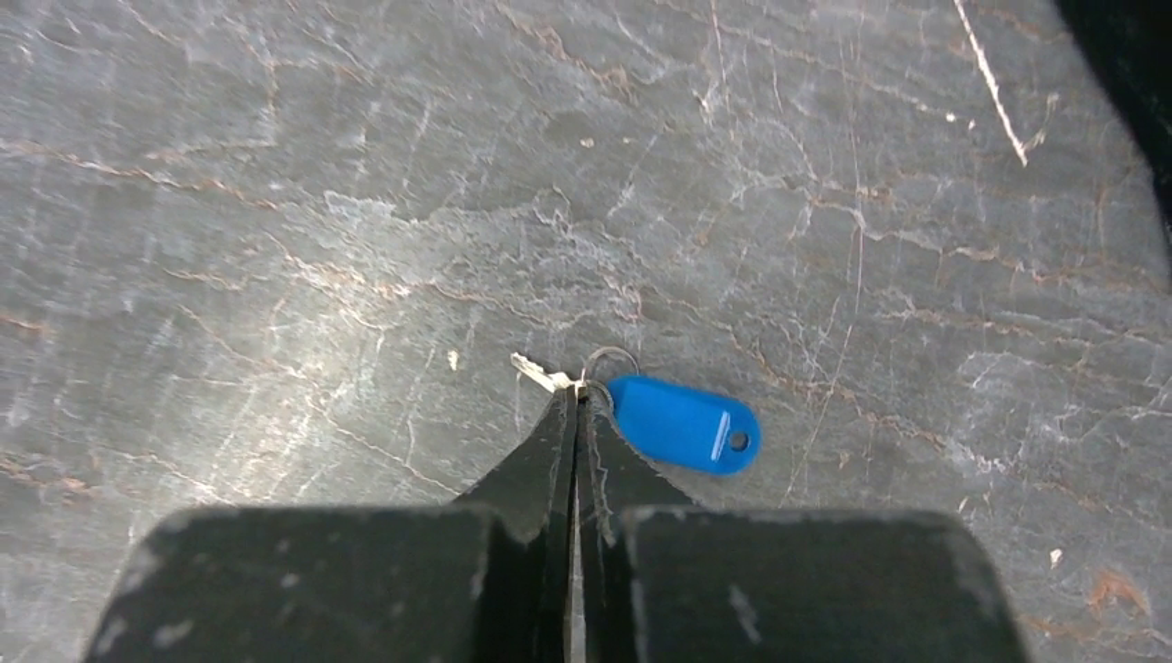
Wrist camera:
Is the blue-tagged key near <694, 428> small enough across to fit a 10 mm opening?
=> No
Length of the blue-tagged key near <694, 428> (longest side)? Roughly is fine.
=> Roughly 4 cm
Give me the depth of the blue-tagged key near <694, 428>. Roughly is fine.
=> Roughly 16 cm
